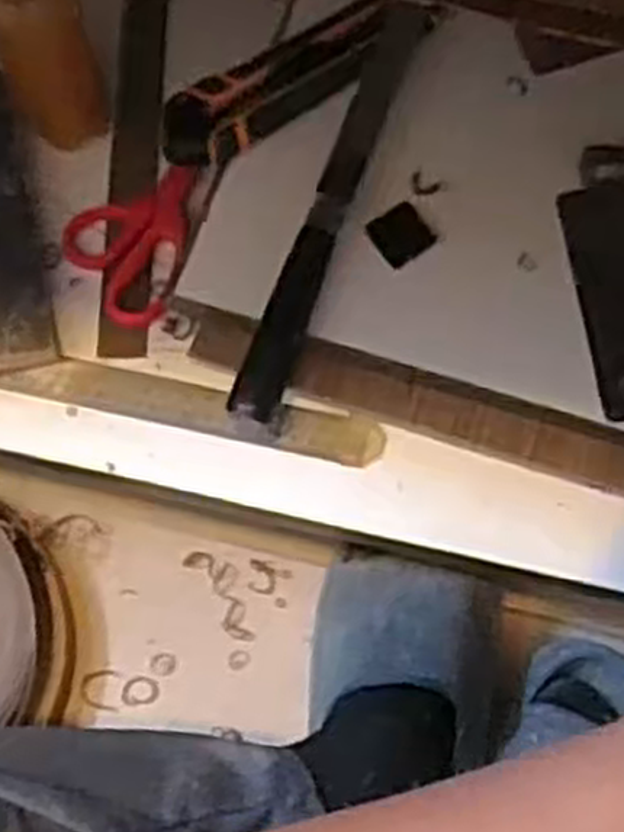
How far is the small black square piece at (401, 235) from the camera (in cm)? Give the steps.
Edge pixels: (383, 212), (418, 258)
True size ≈ 3.1 cm
Apparent size = √((418 - 383)² + (258 - 212)²) = 58 px
Focal length ≈ 1160 px
Distance = focal length · true size / apparent size = 1160 · 3.1 / 58 = 62.0 cm
